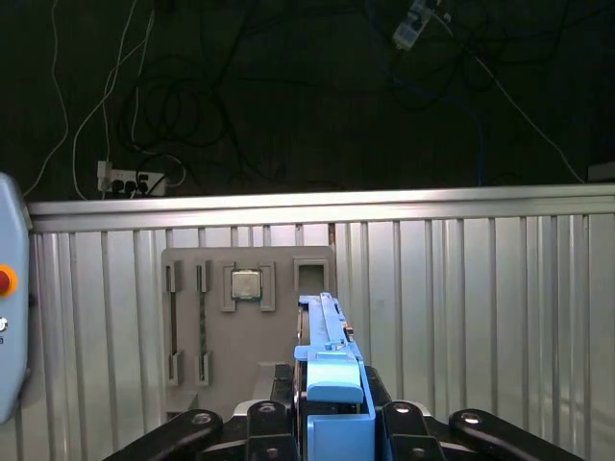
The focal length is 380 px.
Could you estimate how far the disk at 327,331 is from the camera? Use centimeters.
approximately 16.6 centimeters
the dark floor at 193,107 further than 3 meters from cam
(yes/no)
no
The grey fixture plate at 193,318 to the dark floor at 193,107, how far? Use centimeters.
approximately 99.8 centimeters
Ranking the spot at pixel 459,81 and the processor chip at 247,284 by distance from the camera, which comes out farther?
the spot at pixel 459,81
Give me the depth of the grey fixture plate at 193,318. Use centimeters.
approximately 45.3 centimeters
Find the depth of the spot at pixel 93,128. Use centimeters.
approximately 125.6 centimeters
